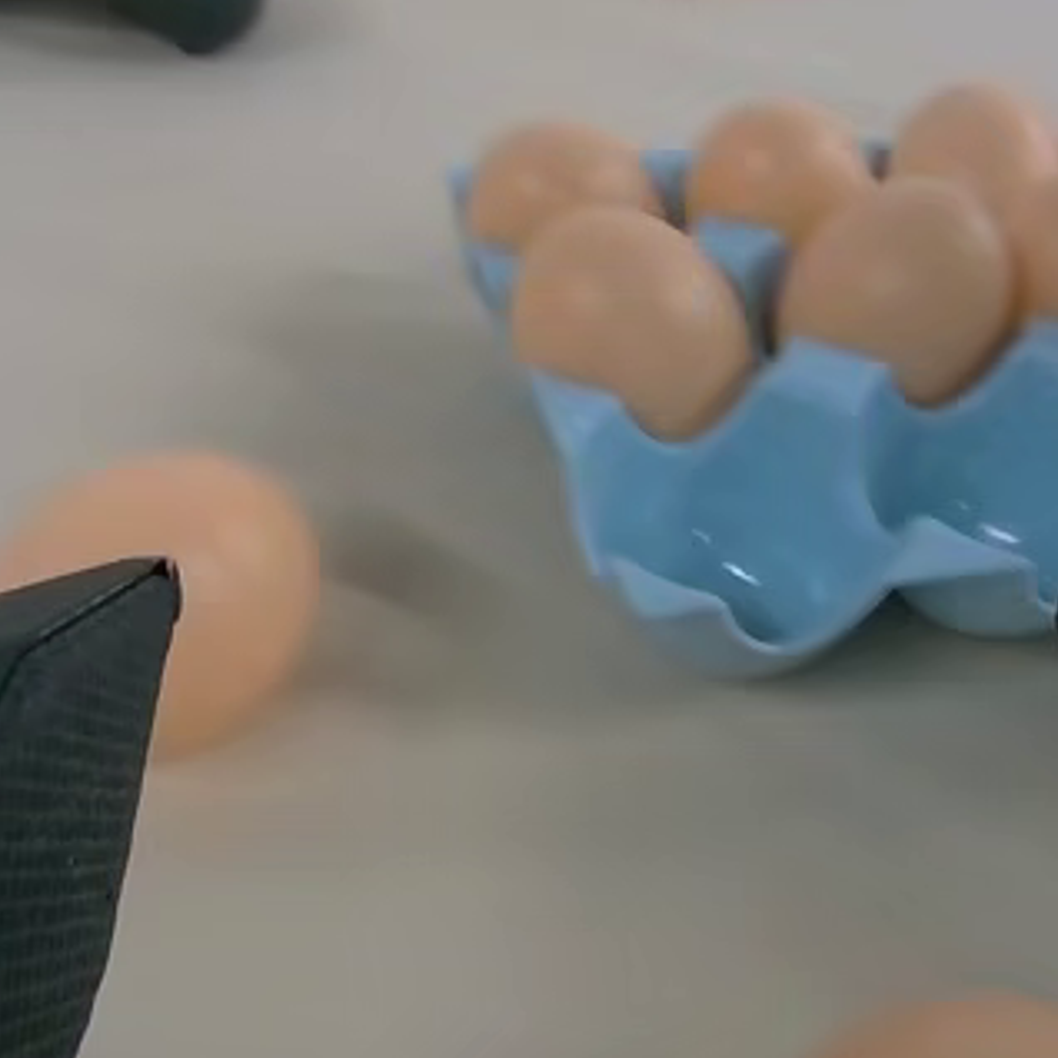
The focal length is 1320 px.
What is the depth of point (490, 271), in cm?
24.3
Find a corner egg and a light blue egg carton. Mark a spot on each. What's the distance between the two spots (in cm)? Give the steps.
Corner egg: at (623, 307), depth: about 21.3 cm
Light blue egg carton: at (750, 540), depth: about 21.0 cm
Difference across the image: about 4.3 cm
Depth difference = 21.3 - 21.0 = 0.3 cm
Total distance = sqrt(difference across the image^2 + depth difference^2) = sqrt(4.3^2 + 0.3^2) = 4.3 cm
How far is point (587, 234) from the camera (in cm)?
22.0
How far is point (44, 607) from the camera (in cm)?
8.4
